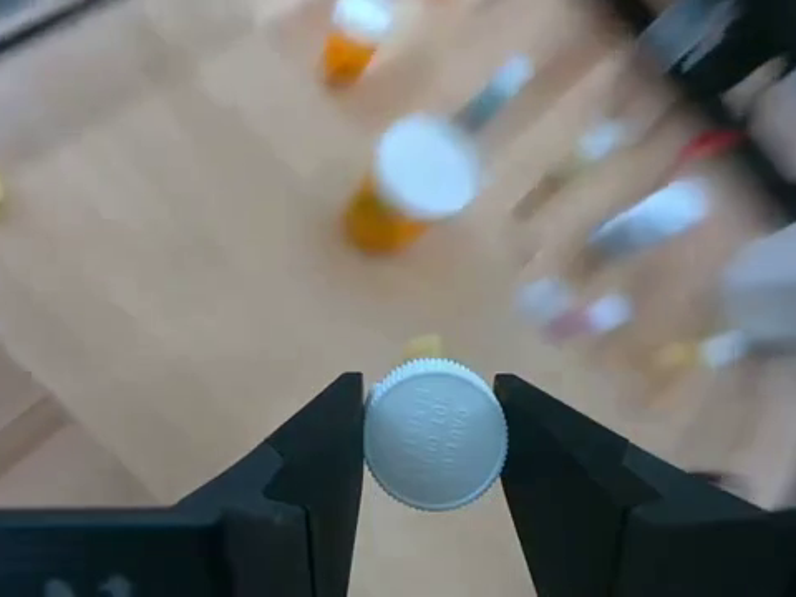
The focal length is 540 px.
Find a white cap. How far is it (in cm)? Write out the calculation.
Location: (436, 435)
Endpoints: (435, 359), (435, 511)
Size in pixels = 511 - 359 = 152 px
Actual size ~ 2.7 cm
Distance = focal length * actual size / size in pixels = 540 * 2.7 / 152 = 9.6 cm
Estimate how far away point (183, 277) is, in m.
0.24
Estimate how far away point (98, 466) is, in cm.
34.2
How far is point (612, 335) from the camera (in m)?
0.51
